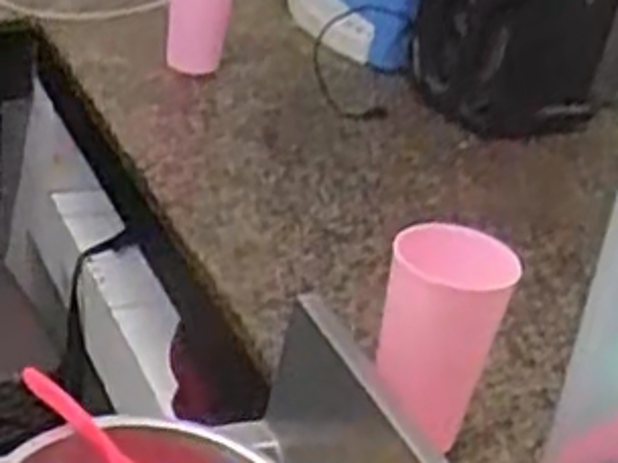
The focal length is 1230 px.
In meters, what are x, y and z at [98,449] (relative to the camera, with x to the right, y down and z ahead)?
(-0.128, 0.134, 0.742)

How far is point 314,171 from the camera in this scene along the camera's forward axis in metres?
1.250

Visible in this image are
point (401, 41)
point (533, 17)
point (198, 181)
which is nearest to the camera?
point (198, 181)

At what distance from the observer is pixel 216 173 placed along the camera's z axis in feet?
3.914

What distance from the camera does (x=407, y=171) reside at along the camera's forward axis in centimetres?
126.6

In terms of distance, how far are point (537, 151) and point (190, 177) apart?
40.6 cm

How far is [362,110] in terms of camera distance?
4.694 ft

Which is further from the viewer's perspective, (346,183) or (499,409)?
(346,183)

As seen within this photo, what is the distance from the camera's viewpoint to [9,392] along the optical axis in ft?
4.530

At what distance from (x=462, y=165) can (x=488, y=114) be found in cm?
10.3

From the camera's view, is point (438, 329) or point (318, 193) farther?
point (318, 193)

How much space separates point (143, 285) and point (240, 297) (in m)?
0.355

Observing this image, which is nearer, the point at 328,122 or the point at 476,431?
the point at 476,431

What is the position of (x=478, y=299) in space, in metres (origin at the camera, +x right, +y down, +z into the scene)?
(0.108, 0.044, 0.802)

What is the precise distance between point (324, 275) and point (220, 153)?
23.5 cm

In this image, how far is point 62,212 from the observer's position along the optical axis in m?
1.593

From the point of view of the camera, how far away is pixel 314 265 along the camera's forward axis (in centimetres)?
106.8

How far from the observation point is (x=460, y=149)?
1.346 m

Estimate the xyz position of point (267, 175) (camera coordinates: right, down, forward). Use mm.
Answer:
(-41, -55, 1212)

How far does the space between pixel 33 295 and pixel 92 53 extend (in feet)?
1.238

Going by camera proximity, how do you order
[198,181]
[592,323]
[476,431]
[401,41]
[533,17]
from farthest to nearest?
[401,41] > [533,17] > [198,181] > [476,431] > [592,323]

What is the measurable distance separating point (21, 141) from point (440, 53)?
0.594 m

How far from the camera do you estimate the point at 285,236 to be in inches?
43.75
